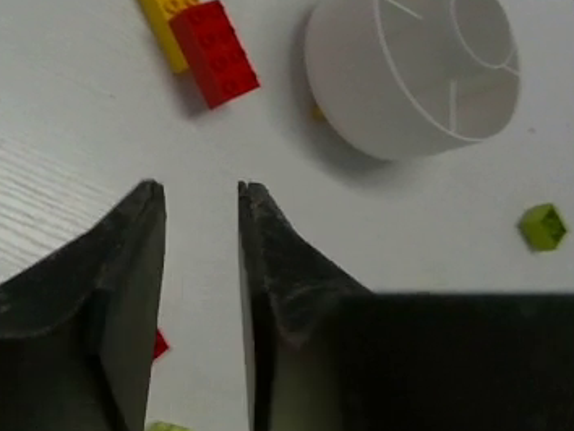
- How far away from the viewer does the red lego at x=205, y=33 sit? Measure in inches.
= 15.5
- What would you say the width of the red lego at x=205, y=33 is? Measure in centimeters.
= 3.4
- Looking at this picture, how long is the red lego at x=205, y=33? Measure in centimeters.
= 6.1
